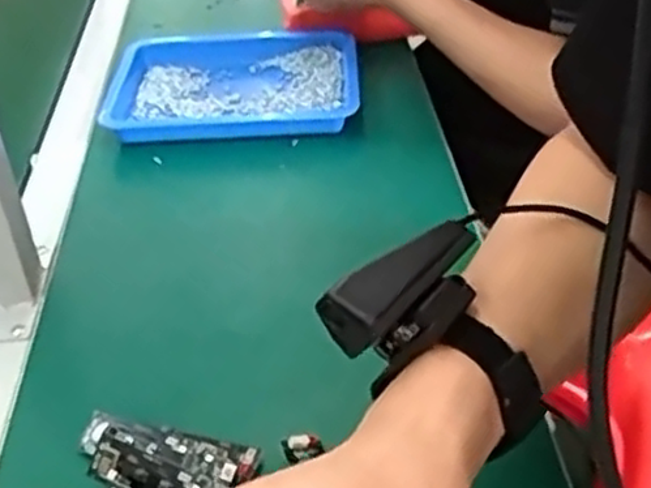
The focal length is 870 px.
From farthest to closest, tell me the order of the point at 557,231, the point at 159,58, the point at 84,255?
1. the point at 159,58
2. the point at 84,255
3. the point at 557,231

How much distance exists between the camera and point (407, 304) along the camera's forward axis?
0.344m

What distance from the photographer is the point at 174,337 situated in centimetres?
54.8

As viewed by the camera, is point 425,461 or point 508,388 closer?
point 425,461

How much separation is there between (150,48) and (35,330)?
1.251 ft

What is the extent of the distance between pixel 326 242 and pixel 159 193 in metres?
0.143

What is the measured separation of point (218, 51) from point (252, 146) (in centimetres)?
17.5

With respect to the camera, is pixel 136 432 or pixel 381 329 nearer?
pixel 381 329

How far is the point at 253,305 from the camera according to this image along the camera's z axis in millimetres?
577

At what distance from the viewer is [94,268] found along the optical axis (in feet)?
1.923

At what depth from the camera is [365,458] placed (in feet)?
0.985

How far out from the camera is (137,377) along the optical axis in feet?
1.709

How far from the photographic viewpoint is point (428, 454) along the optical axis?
30.3cm

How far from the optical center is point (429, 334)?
341mm

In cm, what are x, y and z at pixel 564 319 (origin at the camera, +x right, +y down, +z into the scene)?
(10.6, 3.3, 39.0)

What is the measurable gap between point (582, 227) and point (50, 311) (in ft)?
1.107

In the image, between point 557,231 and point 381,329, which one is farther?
point 557,231

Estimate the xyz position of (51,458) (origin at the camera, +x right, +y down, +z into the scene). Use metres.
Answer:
(-0.149, 0.116, 0.464)

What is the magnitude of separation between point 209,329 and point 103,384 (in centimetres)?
7.9

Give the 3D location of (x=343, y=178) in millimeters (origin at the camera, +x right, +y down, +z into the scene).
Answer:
(14, -51, 672)

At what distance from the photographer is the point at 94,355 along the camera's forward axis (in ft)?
1.730

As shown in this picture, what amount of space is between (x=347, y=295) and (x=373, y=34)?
56.0cm

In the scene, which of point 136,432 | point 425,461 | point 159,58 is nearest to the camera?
point 425,461
